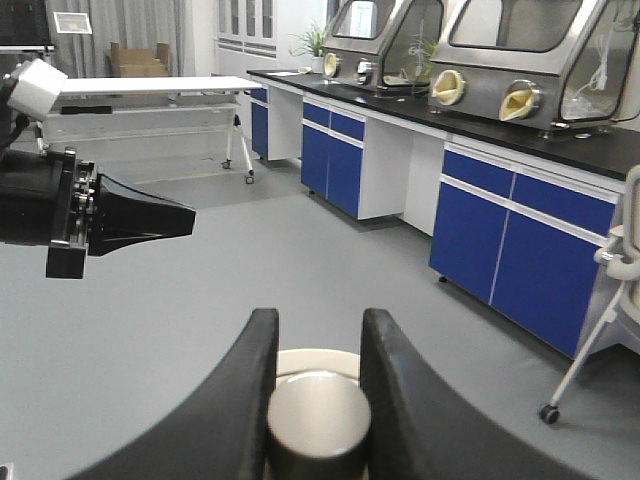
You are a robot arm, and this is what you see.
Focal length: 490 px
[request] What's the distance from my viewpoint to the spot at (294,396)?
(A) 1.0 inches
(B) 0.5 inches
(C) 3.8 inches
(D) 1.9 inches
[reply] C
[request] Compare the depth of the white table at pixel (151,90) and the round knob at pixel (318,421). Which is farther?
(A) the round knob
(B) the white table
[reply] B
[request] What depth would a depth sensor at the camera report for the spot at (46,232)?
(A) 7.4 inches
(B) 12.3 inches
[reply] B
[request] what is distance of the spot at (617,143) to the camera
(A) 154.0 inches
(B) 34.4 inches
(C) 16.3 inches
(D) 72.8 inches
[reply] D
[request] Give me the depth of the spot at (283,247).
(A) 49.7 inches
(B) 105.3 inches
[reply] B
